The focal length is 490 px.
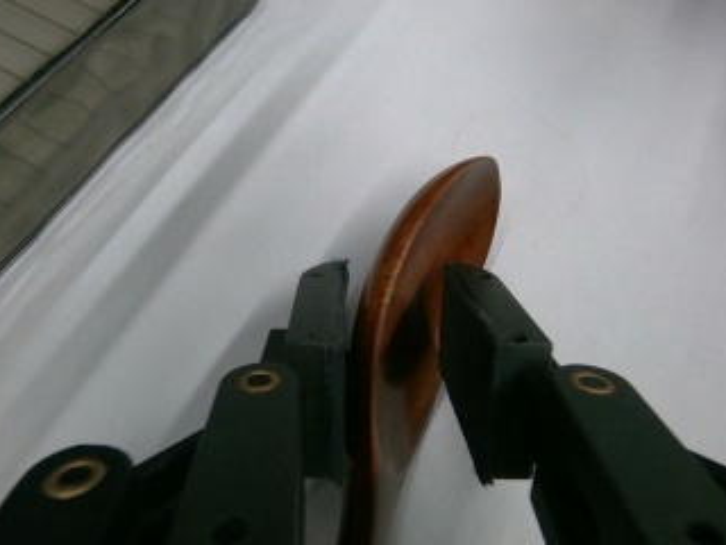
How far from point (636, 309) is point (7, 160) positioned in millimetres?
148

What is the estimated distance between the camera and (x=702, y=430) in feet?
0.38

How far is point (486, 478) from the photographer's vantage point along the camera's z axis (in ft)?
0.25

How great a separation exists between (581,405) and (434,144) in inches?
3.72

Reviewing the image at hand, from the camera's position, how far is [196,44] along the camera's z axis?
0.441 feet

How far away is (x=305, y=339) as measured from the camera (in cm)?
7.2

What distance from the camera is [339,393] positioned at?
0.237 ft

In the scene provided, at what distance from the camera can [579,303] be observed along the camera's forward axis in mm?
126

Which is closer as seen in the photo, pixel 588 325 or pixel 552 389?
pixel 552 389

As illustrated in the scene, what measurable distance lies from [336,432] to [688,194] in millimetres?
131

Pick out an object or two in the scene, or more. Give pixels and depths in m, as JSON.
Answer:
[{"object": "wooden spoon", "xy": [427, 273], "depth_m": 0.091}]

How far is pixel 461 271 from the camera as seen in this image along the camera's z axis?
0.09 meters

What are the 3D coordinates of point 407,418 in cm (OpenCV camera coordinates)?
(0.8, 2.6, 8.8)

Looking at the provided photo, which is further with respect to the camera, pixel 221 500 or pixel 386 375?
pixel 386 375

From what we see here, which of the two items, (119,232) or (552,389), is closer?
(552,389)

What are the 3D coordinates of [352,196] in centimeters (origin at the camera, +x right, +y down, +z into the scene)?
(-0.3, -2.0, 13.0)

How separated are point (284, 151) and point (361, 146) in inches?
0.84

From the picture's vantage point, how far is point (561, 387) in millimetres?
67
